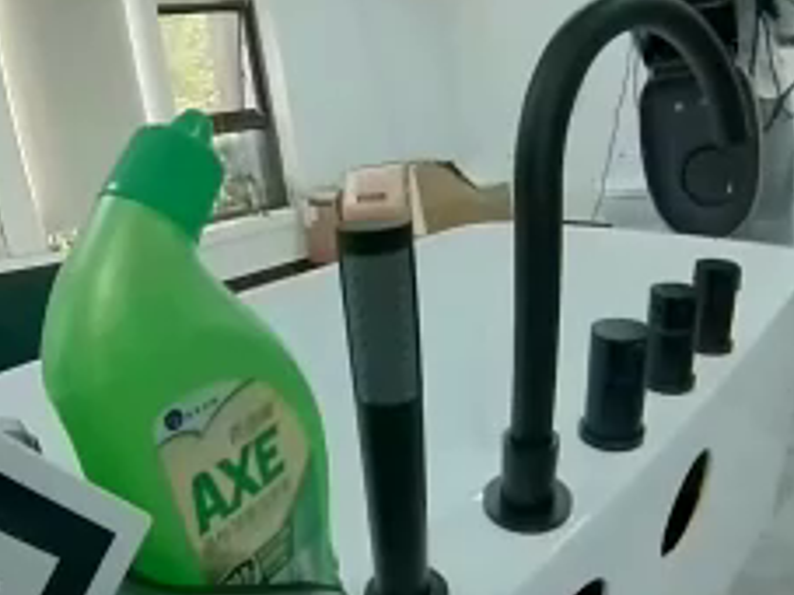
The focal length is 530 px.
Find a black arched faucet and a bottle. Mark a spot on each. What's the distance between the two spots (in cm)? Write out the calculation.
Black arched faucet: at (540, 271), depth ~ 24.0 cm
Bottle: at (180, 393), depth ~ 13.7 cm
Difference across the image ~ 14.7 cm
Depth difference = 24.0 - 13.7 = 10.3 cm
Straight-line distance = sqrt(difference across the image**2 + depth difference**2) = sqrt(14.7**2 + 10.3**2) = 17.9 cm
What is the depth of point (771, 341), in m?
0.492
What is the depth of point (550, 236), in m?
0.235
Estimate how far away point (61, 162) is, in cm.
268.5
